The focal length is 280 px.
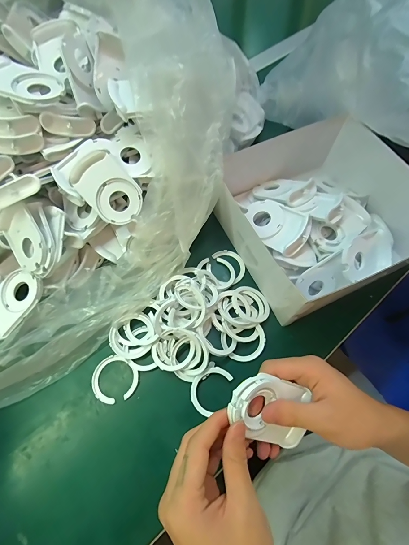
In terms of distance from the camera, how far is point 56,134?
32.2cm

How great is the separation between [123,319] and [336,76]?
395 millimetres

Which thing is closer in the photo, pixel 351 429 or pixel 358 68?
pixel 351 429

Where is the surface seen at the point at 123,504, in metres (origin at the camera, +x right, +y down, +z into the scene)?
(-0.079, 0.225, 0.267)

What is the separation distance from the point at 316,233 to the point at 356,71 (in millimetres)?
185

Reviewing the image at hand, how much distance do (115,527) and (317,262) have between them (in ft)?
1.136

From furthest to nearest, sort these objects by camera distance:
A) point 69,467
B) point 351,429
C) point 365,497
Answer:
1. point 365,497
2. point 69,467
3. point 351,429

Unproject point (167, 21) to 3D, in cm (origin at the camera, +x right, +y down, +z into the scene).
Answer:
(-4.5, -31.0, 34.1)

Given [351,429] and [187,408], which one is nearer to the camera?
[351,429]

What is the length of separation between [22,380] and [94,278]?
13.7cm

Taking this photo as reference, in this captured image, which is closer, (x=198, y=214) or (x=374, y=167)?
(x=198, y=214)

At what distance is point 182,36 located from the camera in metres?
0.320

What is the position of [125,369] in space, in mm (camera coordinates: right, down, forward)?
(-91, 112, 319)

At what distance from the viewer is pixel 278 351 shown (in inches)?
12.60

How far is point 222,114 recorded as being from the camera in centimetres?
32.2

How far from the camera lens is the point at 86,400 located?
0.306 meters

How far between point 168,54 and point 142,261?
0.765ft

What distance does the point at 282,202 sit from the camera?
346 mm

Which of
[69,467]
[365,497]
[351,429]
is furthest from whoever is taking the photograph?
[365,497]

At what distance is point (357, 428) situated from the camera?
0.747ft

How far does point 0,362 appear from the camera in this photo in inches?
11.29

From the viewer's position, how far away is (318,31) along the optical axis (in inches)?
13.91

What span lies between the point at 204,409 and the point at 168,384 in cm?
4.7
